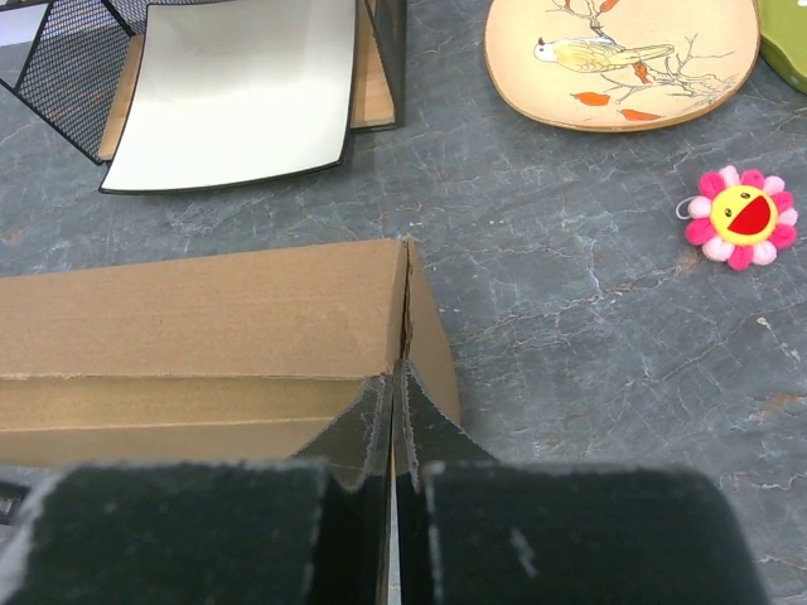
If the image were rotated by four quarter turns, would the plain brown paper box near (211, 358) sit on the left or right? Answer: Left.
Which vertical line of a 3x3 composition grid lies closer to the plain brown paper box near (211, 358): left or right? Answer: Left.
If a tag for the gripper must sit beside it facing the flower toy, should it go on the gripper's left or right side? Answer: Right.
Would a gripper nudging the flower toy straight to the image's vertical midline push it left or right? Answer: Left.
